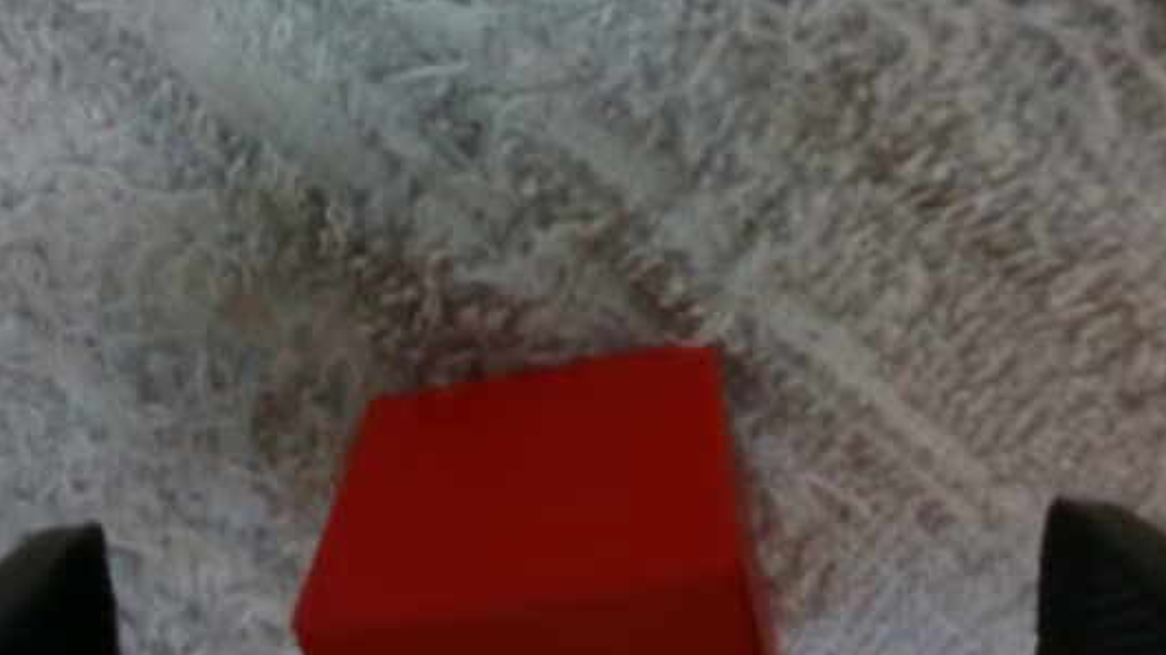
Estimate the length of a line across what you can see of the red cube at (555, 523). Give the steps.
True size ~ 3.7 cm
Edge pixels: (328, 523), (744, 523)
Size in pixels = 744 - 328 = 416 px
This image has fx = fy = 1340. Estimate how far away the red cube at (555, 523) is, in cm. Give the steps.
Distance = focal length * true size / size in pixels = 1340 * 3.7 / 416 = 11.9 cm
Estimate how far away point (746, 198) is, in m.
0.139
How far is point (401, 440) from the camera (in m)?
0.139
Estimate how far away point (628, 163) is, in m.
0.138
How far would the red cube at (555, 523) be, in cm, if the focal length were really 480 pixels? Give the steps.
Distance = focal length * true size / size in pixels = 480 * 3.7 / 416 = 4.3 cm
